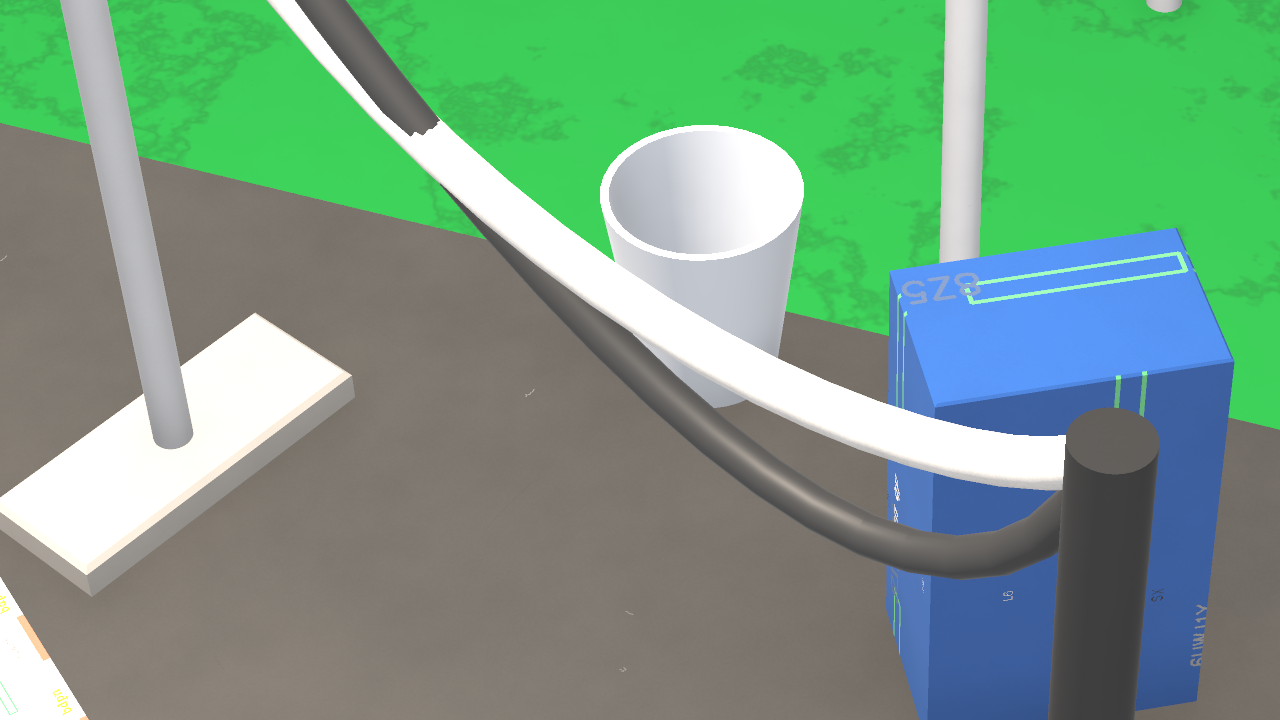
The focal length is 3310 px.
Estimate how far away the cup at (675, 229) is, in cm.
112.1
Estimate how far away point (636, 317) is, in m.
0.889
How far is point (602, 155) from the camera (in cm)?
250.1
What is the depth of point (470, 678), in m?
1.089
